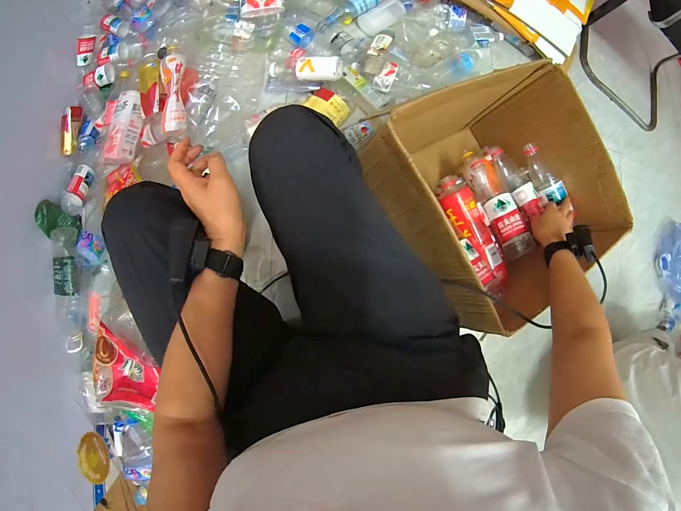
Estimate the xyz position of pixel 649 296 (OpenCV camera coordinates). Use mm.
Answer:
(1276, 176, 921)

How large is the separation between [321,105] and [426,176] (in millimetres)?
317

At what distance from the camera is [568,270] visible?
394 millimetres

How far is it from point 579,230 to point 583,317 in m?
0.189

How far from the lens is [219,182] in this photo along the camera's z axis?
0.338 metres

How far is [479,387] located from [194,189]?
40.4 centimetres

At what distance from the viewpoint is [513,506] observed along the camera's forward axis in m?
0.130

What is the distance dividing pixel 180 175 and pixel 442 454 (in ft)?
1.198

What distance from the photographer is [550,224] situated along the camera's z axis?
0.488 metres

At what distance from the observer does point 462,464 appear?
6.51 inches

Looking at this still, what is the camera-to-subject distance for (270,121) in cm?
38.6

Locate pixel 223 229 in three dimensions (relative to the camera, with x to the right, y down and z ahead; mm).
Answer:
(-125, -27, 338)

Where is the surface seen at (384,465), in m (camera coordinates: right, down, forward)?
(0.023, 0.132, 0.177)

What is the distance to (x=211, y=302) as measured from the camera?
327 mm

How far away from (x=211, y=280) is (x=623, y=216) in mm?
691

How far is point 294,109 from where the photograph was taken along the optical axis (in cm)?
38.6

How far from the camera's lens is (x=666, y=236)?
0.901m

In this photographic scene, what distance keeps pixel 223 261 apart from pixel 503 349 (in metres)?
0.848
